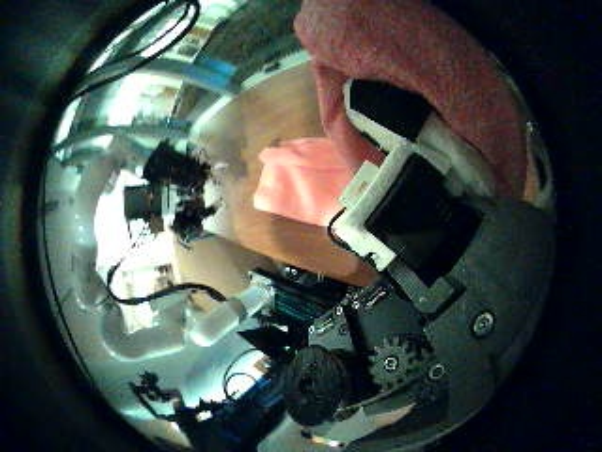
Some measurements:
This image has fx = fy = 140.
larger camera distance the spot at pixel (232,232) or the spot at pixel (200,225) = The spot at pixel (232,232).
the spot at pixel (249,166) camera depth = 433 millimeters.
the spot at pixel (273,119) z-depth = 358 millimeters.
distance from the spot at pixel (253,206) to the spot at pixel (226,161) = 241 millimeters.
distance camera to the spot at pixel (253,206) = 442 millimeters.
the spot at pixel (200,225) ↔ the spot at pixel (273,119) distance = 357 millimeters.
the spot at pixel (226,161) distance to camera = 501 millimeters.
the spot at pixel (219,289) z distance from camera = 2448 millimeters.
